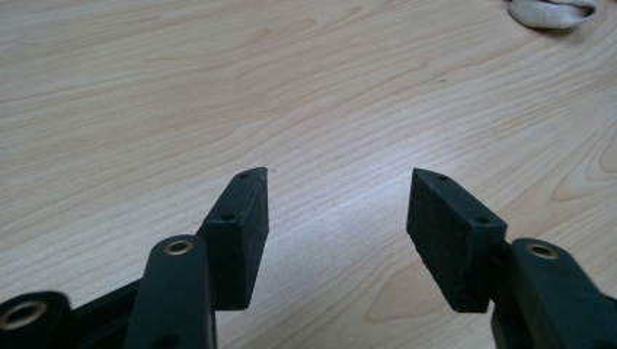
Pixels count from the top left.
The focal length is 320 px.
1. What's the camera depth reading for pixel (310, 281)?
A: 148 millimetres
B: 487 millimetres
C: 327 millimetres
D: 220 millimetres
A
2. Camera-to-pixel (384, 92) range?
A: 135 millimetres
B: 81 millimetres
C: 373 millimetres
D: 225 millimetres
D
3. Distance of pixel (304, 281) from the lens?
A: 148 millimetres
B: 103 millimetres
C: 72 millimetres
A
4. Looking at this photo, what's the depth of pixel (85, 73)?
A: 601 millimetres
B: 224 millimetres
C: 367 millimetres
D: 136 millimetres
B
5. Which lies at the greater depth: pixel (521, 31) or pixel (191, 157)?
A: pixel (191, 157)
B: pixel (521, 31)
B
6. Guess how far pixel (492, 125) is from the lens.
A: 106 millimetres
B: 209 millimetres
B
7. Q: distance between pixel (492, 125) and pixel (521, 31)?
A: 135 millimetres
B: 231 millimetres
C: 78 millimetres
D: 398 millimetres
A
